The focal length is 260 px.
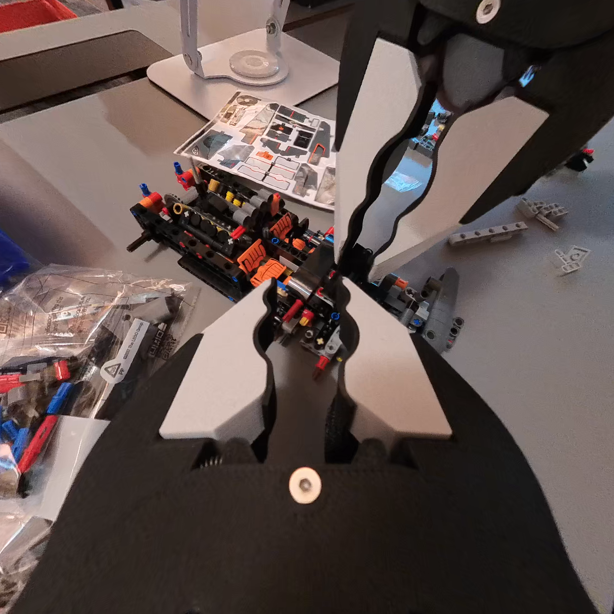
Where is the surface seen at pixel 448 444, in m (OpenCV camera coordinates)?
(0.033, 0.032, 0.060)

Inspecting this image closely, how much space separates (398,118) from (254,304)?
0.317ft

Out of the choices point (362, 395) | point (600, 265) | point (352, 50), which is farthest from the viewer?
point (600, 265)

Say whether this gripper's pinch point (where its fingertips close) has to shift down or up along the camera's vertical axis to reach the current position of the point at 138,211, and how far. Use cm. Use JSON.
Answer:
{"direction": "up", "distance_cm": 5.5}

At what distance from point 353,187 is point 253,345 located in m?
0.094

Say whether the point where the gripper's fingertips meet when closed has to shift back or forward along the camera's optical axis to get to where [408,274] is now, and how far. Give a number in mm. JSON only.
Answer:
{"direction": "forward", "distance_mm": 68}

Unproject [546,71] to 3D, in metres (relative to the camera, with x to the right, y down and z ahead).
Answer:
(0.073, -0.072, 0.079)

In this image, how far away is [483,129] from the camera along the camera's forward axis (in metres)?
0.092

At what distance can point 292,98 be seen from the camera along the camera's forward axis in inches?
12.40

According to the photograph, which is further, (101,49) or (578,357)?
(101,49)

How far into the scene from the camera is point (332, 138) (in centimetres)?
29.1

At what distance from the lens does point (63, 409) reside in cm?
13.4

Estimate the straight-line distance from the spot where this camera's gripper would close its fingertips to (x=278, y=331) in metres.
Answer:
0.048

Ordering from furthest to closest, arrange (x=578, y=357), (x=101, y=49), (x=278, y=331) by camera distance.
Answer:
(x=101, y=49)
(x=578, y=357)
(x=278, y=331)

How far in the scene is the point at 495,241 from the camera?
247 millimetres

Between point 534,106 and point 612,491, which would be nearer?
point 534,106

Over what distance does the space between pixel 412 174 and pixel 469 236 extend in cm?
9.6

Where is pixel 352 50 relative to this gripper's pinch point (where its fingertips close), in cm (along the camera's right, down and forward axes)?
(1.8, -8.7, -4.9)

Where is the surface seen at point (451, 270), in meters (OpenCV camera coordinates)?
(0.103, -0.026, 0.184)

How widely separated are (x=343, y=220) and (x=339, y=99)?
0.052 m

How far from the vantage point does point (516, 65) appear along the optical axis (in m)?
0.082

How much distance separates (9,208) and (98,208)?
66mm

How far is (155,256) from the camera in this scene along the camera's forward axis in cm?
20.4

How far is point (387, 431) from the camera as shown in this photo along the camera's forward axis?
0.206ft

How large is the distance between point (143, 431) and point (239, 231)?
13.0 cm

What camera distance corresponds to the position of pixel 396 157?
0.493ft
